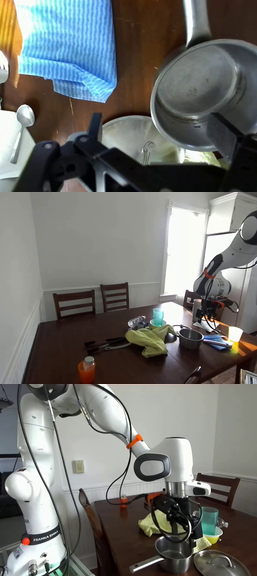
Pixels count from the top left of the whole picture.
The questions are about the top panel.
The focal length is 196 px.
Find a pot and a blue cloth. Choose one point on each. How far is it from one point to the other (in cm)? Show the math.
Pot: at (213, 90), depth ≈ 31.8 cm
Blue cloth: at (69, 45), depth ≈ 29.7 cm
Gap in the image plane ≈ 23.8 cm
Depth gap = 31.8 - 29.7 = 2.1 cm
Total distance = sqrt(gap in the image plane^2 + depth gap^2) = sqrt(23.8^2 + 2.1^2) = 23.9 cm
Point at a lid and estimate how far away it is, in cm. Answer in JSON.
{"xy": [125, 137], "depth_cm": 36.5}
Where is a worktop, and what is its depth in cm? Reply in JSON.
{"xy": [134, 61], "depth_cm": 31.1}
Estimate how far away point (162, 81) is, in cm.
31.6
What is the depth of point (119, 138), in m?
0.367
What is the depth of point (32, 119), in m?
0.353
